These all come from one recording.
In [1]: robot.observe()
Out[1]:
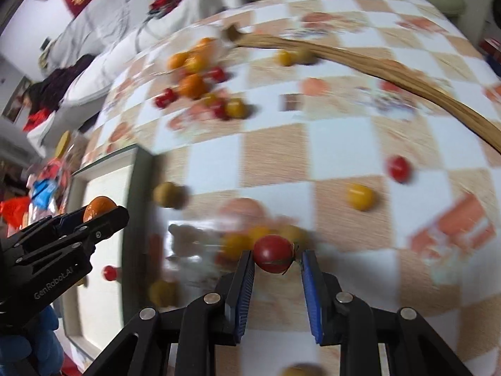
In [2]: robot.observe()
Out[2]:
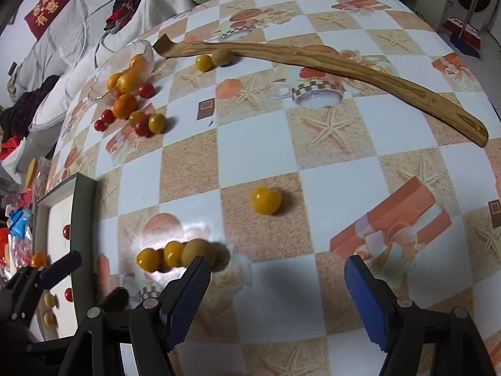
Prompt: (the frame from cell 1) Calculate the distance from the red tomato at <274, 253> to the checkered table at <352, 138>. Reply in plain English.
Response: A straight line from the red tomato at <274, 253> to the checkered table at <352, 138> would be 13.4cm long.

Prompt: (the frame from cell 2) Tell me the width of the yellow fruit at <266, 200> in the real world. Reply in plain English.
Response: In reality, the yellow fruit at <266, 200> is 2.2cm wide.

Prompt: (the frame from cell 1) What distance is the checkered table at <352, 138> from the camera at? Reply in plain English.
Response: The checkered table at <352, 138> has a depth from the camera of 18.7cm.

